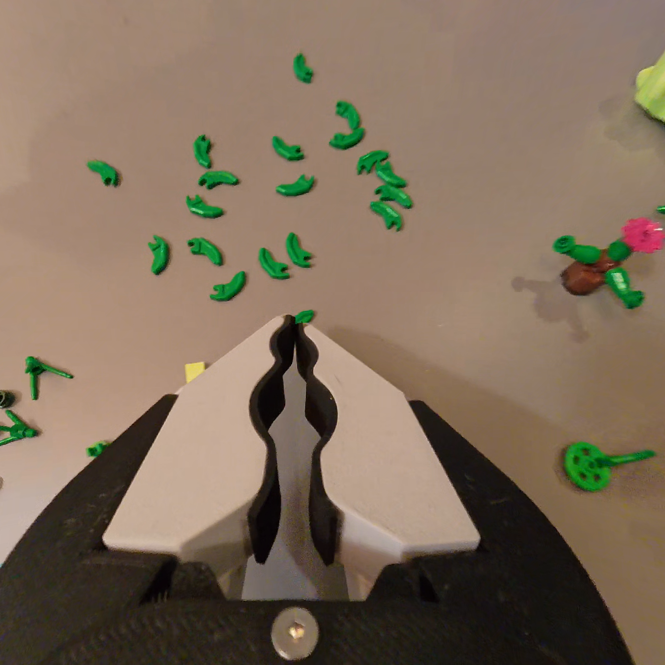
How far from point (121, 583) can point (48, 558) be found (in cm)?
1.4

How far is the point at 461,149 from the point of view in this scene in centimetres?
22.0

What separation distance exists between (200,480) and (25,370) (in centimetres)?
14.0

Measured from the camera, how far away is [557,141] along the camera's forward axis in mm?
226

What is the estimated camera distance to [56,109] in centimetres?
20.9

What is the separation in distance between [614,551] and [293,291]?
0.166 meters

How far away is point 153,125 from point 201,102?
2.9 cm

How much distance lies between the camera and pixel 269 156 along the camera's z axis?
0.686 ft

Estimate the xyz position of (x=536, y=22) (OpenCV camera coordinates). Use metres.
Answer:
(0.116, -0.178, 0.256)

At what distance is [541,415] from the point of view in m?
0.173

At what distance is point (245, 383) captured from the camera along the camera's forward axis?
0.323 feet

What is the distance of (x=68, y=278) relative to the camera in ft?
0.579

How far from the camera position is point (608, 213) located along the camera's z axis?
21.2cm

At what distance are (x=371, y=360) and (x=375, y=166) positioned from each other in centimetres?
10.2

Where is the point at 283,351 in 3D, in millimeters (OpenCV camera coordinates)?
(-15, 6, 113)

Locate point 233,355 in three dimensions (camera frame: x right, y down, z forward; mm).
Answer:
(-29, 7, 110)

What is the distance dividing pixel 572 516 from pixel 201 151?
0.767 feet
